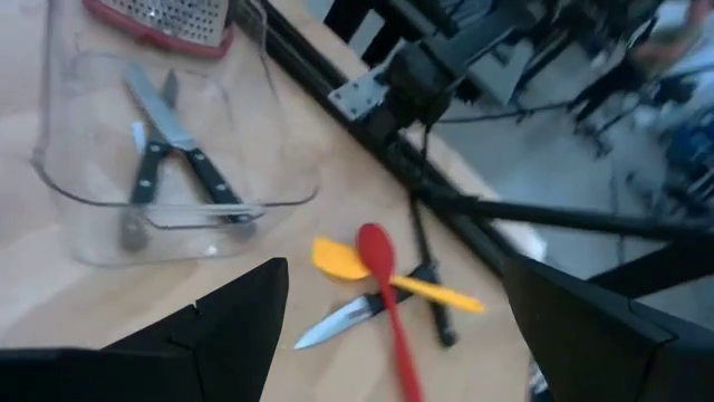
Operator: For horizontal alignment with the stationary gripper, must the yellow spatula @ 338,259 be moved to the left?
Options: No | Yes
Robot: No
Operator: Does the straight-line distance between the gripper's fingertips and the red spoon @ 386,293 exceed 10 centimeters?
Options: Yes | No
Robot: Yes
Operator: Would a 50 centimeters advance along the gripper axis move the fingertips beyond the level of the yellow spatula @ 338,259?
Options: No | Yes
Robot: Yes
